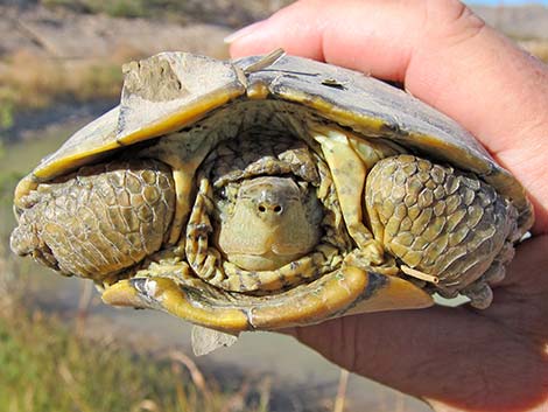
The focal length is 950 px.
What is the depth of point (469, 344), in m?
0.267
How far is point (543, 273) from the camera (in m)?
0.250
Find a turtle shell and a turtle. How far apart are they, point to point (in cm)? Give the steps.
Turtle shell: pixel (250, 83), depth ≈ 19.2 cm
Turtle: pixel (269, 197), depth ≈ 19.6 cm
Offset across the image ≈ 2.3 cm
Depth offset = 19.6 − 19.2 = 0.4 cm
Total distance = √(offset across the image² + depth offset²) = √(2.3² + 0.4²) = 2.3 cm
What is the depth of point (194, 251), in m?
0.208
